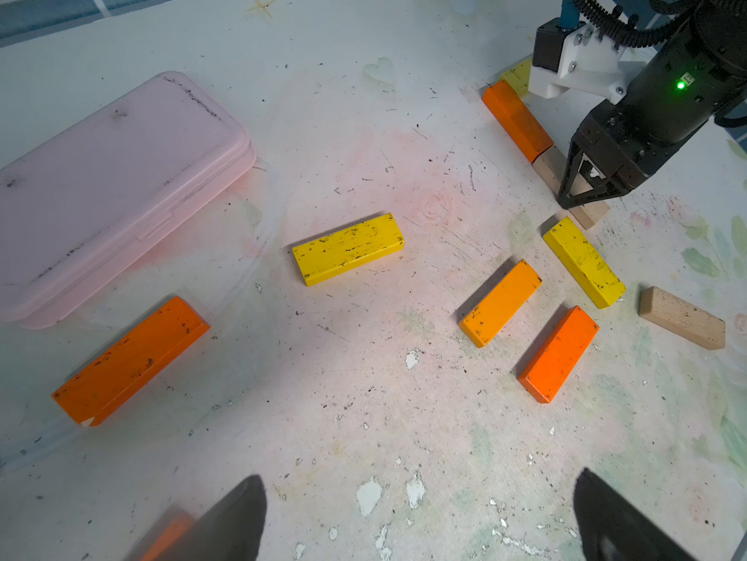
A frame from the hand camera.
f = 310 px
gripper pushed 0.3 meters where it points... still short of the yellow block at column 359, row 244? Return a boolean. false
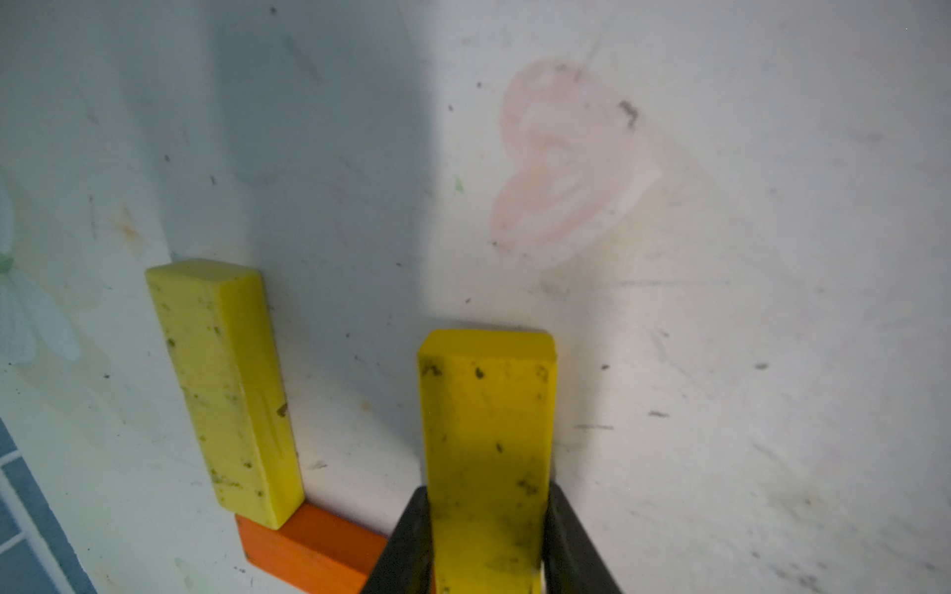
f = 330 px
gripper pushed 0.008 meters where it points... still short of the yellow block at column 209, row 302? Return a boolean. true
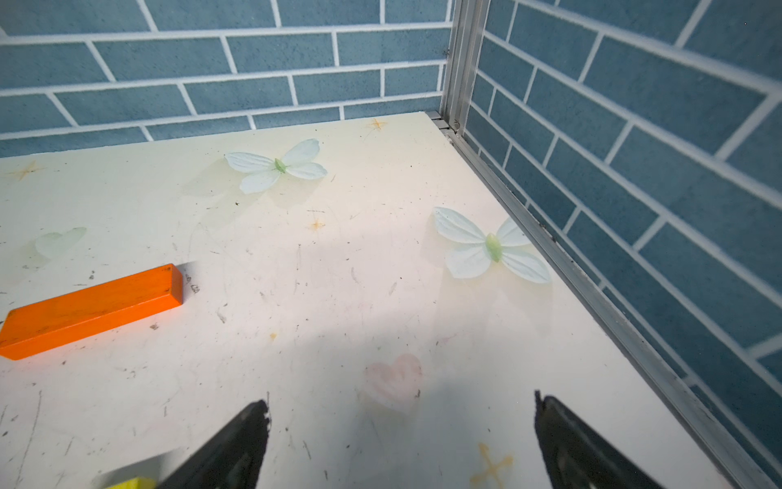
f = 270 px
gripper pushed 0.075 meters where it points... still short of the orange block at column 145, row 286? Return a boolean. true
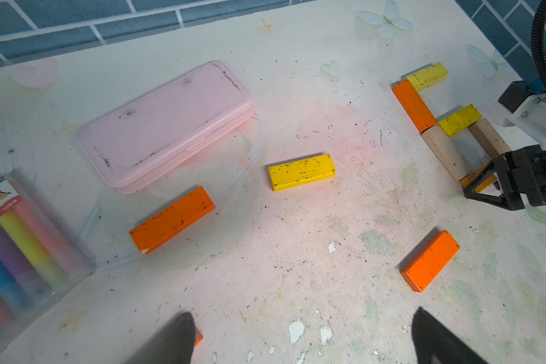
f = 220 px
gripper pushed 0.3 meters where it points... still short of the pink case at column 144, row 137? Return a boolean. false
